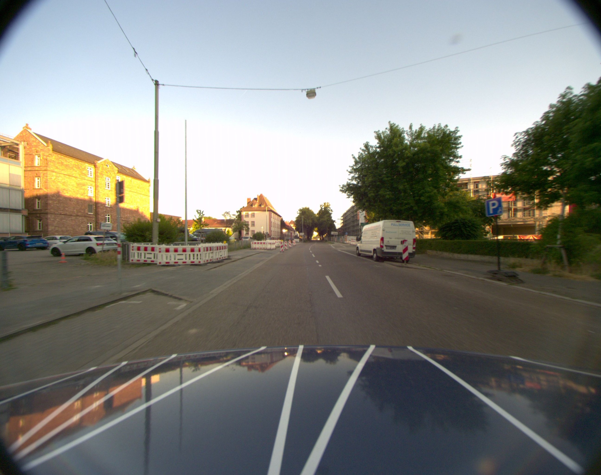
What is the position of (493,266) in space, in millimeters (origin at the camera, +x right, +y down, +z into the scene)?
(9881, 1359, 10874)

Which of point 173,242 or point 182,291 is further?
point 173,242

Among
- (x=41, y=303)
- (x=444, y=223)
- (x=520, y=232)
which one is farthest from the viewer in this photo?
(x=520, y=232)

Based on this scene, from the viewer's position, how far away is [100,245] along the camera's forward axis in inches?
563

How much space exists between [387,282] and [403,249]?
3.56 metres

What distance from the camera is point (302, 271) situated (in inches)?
419

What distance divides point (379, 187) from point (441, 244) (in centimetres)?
644

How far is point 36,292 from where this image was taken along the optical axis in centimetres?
633

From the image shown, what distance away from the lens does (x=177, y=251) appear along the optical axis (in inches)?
437

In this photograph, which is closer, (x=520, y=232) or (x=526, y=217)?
(x=526, y=217)

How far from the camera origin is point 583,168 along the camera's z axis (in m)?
6.71

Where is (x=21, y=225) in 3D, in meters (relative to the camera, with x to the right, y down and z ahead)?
(-44.92, -2.33, 33.82)

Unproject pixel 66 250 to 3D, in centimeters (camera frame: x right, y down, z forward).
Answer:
(-1577, 71, 1418)

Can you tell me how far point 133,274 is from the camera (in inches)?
379

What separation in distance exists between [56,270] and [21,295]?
17.0ft

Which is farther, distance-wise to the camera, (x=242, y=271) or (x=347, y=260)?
(x=347, y=260)

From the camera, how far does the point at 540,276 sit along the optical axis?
8.13 meters

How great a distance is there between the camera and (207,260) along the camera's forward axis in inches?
476

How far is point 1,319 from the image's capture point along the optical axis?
14.1 feet

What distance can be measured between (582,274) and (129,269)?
61.9 feet

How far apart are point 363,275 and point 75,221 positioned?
189ft

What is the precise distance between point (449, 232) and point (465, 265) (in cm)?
1075

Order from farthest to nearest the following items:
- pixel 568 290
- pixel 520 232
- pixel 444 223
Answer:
pixel 520 232 > pixel 444 223 > pixel 568 290
